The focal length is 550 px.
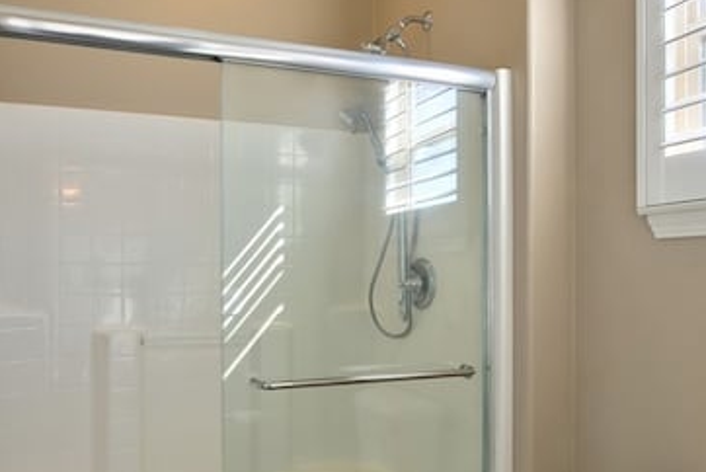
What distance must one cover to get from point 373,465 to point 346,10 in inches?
71.8

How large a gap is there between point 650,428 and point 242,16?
6.39ft

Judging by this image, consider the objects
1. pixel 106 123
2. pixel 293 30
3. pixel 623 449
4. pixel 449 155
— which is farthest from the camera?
pixel 293 30

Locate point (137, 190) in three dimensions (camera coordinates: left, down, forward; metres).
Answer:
(0.80, -0.17, 1.98)

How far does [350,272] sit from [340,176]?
271 mm

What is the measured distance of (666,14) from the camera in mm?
1326

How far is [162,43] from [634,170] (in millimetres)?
1123

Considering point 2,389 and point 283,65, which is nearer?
point 283,65

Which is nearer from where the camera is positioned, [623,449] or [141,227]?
[623,449]

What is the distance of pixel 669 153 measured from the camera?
1285mm

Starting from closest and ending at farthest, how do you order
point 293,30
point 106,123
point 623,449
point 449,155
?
point 623,449, point 449,155, point 106,123, point 293,30

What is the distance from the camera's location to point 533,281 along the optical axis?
1.48 meters

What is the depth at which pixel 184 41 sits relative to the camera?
1240mm

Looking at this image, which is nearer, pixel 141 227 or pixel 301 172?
pixel 301 172

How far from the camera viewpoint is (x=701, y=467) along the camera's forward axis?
1185 mm

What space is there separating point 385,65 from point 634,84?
1.95 feet

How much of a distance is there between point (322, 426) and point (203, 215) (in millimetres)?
967

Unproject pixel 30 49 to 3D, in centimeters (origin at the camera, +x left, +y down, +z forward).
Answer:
(112, -64, 186)

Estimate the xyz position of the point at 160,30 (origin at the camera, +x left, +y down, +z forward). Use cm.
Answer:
(43, -45, 121)

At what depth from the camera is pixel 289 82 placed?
4.75 ft

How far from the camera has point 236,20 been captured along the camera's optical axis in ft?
7.20

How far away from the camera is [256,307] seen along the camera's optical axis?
1.42 m

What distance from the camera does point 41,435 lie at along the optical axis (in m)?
1.75
